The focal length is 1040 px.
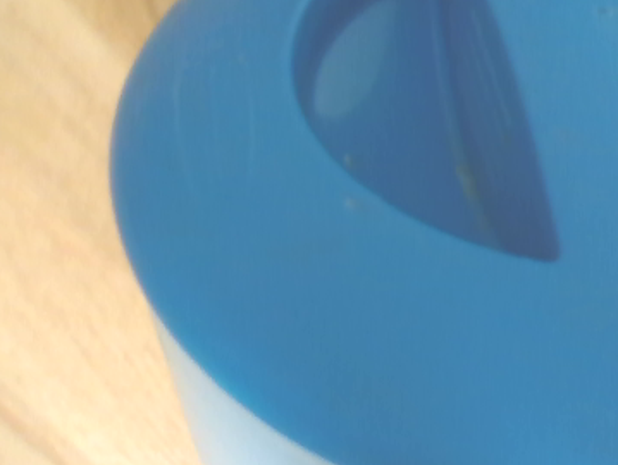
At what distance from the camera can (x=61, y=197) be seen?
0.358m

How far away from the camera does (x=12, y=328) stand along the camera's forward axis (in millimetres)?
354

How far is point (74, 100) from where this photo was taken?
1.181ft

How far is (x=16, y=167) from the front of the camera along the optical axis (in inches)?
14.00

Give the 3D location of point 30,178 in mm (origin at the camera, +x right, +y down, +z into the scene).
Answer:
(-93, -18, 356)

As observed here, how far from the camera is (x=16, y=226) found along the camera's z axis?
13.97 inches

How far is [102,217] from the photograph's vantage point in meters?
0.361

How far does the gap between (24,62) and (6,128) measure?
0.89 inches

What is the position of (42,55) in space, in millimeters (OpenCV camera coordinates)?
(-88, -58, 358)

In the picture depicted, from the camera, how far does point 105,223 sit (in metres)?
0.361

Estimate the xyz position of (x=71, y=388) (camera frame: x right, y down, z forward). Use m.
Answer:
(-0.080, 0.053, 0.357)

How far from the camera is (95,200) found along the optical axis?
14.19 inches

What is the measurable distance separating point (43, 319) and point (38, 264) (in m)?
0.019

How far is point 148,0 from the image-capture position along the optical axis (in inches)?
14.41
